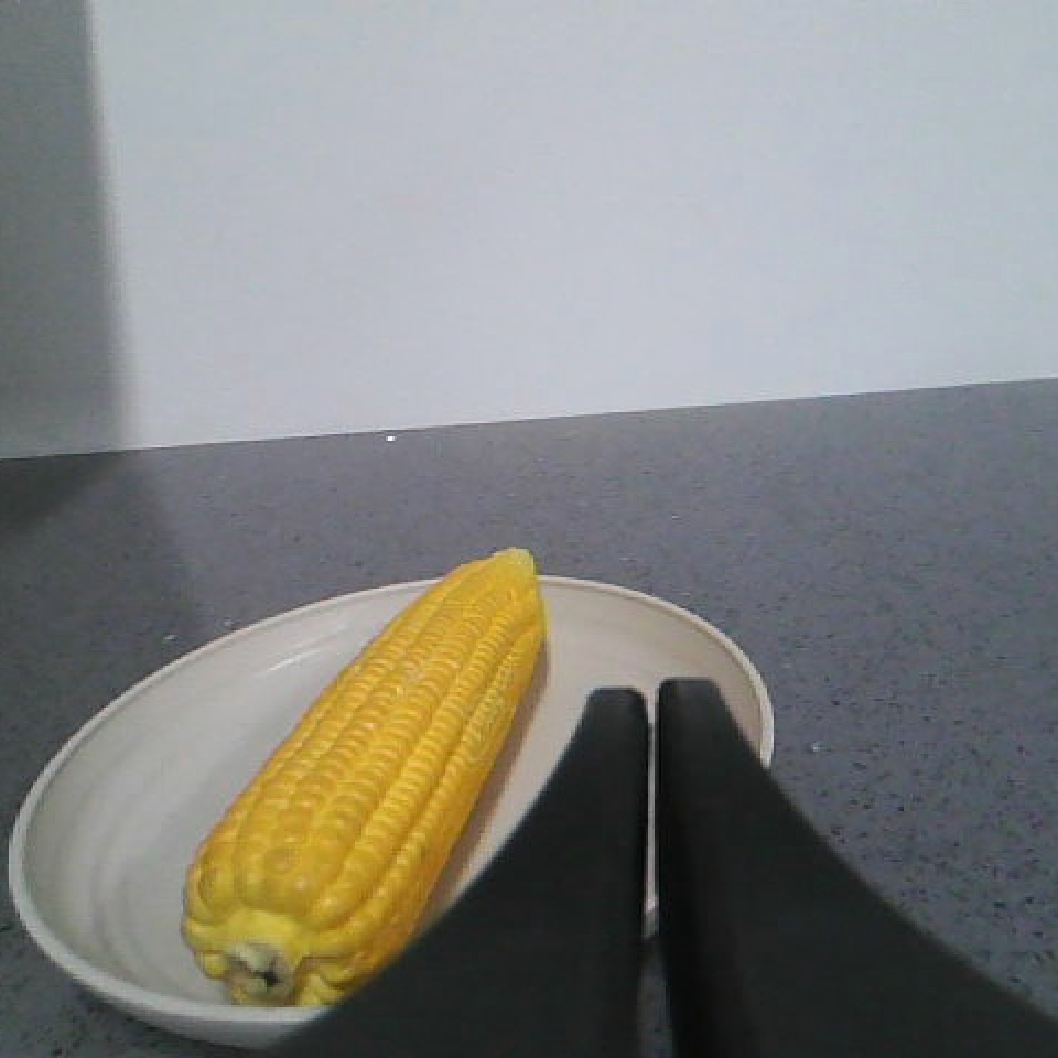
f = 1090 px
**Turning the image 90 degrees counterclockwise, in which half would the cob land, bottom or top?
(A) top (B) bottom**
B

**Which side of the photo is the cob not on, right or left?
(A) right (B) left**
A

